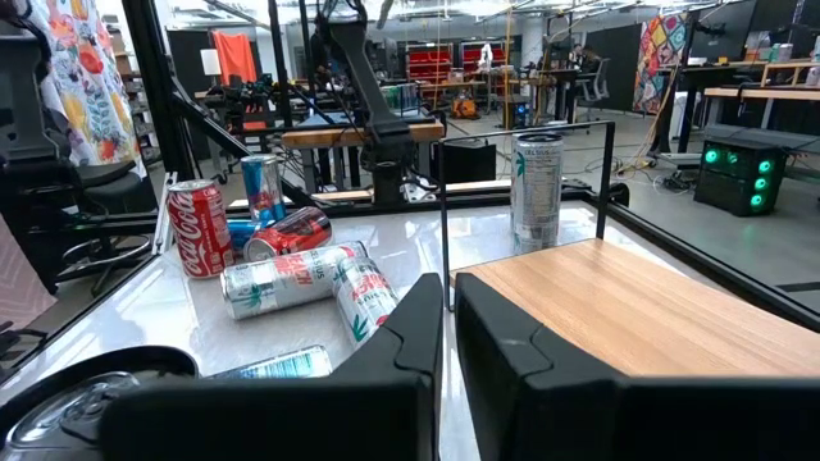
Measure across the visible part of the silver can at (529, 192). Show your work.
True span ≈ 5.9 cm
Opposite edges: (511, 192), (560, 194)
Apparent span = sqrt((560 - 511)^2 + (194 - 192)^2) = 49 px
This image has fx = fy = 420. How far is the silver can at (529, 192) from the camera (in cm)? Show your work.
Distance = focal length * true span / apparent span = 420 * 5.9 / 49 = 50.6 cm
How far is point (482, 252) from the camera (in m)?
0.568
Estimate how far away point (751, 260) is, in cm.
219.2
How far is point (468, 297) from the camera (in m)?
0.089
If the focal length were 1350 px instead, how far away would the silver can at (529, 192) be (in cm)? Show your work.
Distance = focal length * true span / apparent span = 1350 * 5.9 / 49 = 162.6 cm
